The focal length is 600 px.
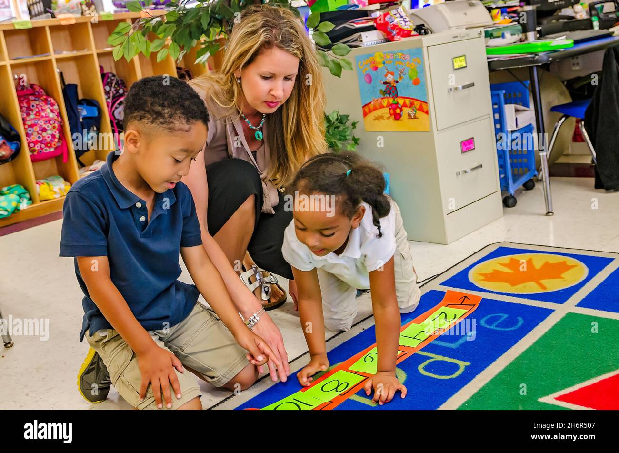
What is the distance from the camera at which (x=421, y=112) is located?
2.16 meters

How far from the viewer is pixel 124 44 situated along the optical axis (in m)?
1.67

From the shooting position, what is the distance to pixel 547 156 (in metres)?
2.72

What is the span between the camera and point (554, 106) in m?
2.73

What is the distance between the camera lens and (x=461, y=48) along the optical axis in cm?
223

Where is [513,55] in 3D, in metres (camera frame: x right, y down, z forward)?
(0.78, -0.66, 2.29)

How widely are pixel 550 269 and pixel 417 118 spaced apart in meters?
0.72

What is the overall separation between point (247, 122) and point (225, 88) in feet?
0.41

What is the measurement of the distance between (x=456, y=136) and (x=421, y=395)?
1258 millimetres

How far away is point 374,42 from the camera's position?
2287mm

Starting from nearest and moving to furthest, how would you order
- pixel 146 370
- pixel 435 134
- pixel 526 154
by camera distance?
pixel 146 370 < pixel 435 134 < pixel 526 154

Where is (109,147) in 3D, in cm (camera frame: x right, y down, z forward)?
(-133, -53, 398)

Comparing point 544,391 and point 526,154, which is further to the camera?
point 526,154

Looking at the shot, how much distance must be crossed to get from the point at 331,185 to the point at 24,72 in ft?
10.2

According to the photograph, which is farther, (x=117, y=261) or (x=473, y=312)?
(x=473, y=312)

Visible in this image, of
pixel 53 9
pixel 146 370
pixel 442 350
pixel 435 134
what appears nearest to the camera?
pixel 146 370

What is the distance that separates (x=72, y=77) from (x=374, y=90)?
2.46 m

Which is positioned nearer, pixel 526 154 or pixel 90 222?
pixel 90 222

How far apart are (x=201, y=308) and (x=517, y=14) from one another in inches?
90.0

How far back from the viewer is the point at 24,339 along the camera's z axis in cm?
183

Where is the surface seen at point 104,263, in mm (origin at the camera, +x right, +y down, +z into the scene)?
(-409, 74, 1194)

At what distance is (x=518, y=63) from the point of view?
2191mm

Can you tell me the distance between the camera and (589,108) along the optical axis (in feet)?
8.43
